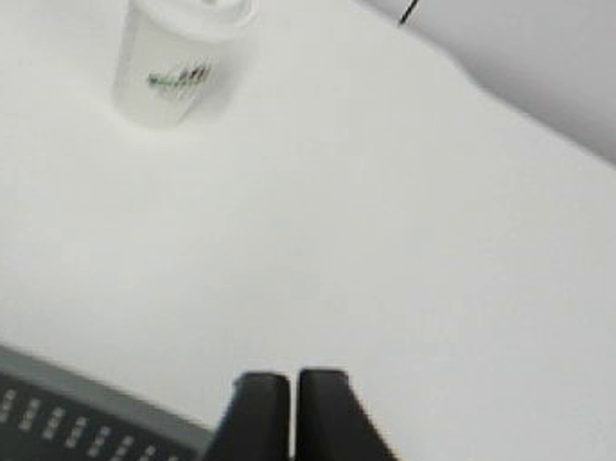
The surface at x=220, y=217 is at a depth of 64.7 cm.
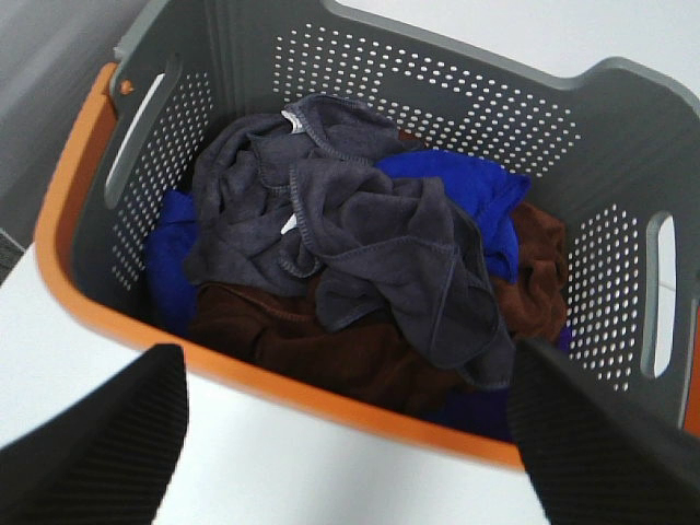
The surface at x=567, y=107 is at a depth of 41.1 cm.
